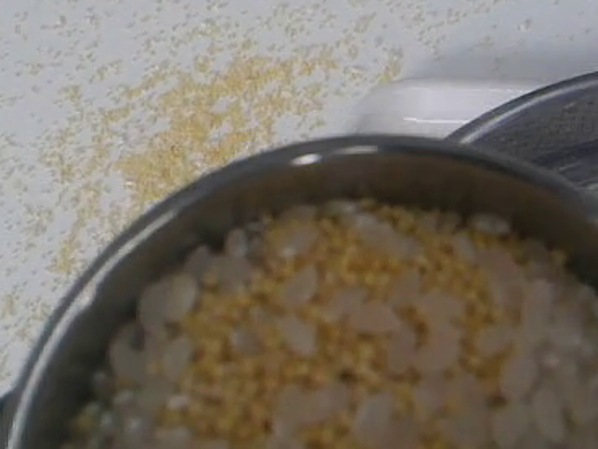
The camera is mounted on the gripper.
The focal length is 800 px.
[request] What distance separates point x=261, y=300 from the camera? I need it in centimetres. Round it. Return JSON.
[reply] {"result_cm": 9}
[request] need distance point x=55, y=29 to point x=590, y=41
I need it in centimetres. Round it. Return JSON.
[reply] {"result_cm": 27}
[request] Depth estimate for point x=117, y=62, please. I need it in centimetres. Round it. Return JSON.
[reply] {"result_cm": 39}
